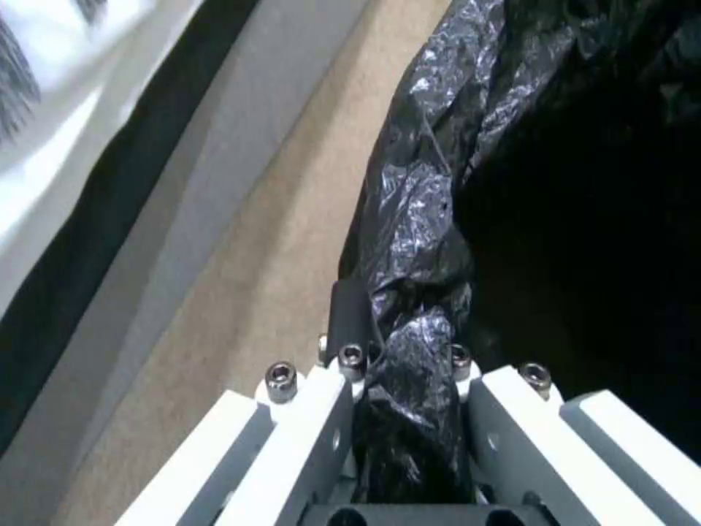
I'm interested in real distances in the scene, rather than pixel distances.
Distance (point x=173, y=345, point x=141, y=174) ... 0.236 m.
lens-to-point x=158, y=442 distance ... 0.457 m.
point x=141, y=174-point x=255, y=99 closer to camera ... Point x=141, y=174.
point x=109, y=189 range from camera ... 0.295 m.
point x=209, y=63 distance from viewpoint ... 0.380 m.
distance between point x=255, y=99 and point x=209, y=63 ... 0.138 m.
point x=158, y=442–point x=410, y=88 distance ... 0.478 m.
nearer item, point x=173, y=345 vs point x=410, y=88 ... Point x=410, y=88.
